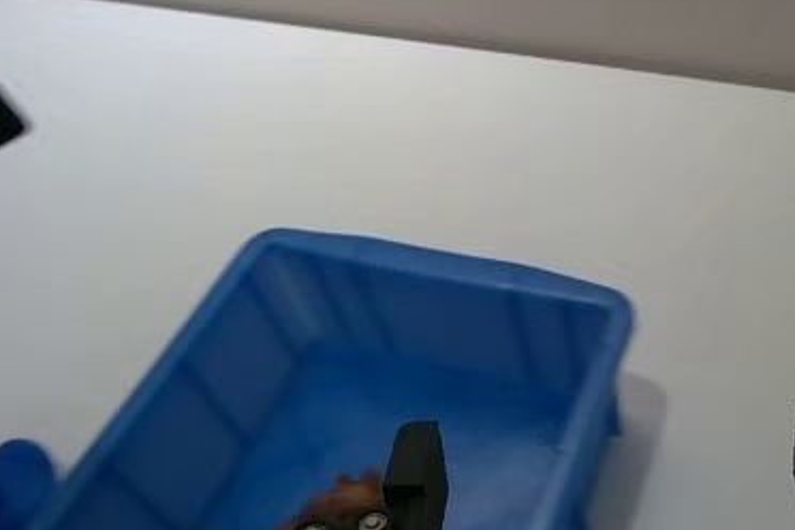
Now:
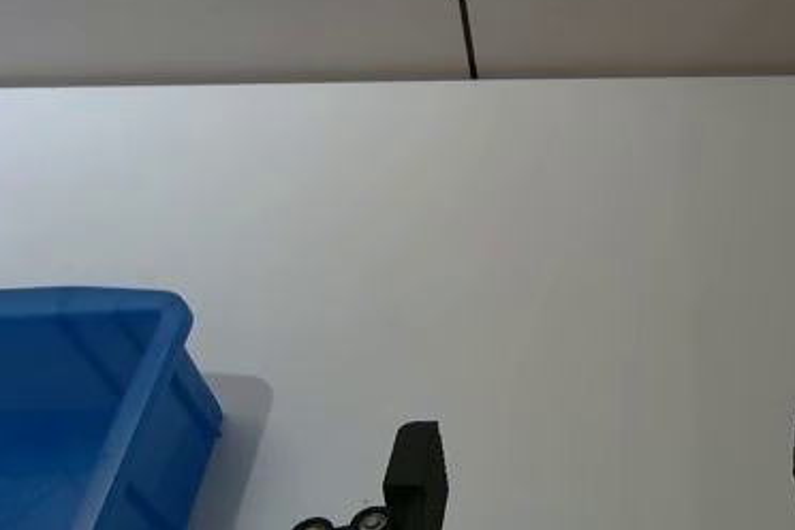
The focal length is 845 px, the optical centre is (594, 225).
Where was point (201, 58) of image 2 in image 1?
[603, 37]
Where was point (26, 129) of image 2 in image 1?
[440, 83]
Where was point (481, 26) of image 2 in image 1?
out of view
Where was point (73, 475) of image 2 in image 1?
[481, 437]
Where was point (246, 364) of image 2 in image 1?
[643, 364]
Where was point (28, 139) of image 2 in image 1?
[442, 94]
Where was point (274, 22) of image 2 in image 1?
[686, 13]
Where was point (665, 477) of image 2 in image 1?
out of view
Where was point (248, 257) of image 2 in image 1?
[645, 251]
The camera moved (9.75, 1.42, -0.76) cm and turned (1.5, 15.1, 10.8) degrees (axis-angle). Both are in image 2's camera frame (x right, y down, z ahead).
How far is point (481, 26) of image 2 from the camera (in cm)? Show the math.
Same point in image 1: out of view, so can't triangulate
Depth by eye: about 53.3 cm
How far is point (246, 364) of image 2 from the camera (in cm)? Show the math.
Same point in image 1: (643, 364)
Lens distortion: small
Without the rotation = (643, 364) rotated by (-1.5, -15.1, -10.8) degrees = (447, 399)
Shift in x = 447 - 246 = 201 px
Pixels from centre = 447 - 594 = -147 px
Depth = (focal length * move right - pixels from centre * move ahead) / shift = (845 * 9.75 - (-147) * (-0.76)) / 201 = (8238.75 - 111.72) / 201 = 8127.03 / 201 = 40.4 cm
